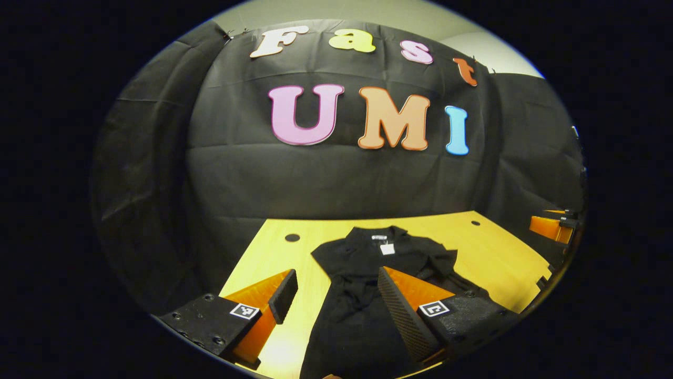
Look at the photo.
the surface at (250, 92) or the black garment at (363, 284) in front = The black garment at (363, 284).
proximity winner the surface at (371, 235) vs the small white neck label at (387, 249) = The small white neck label at (387, 249).
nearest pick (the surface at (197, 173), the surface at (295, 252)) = The surface at (295, 252).
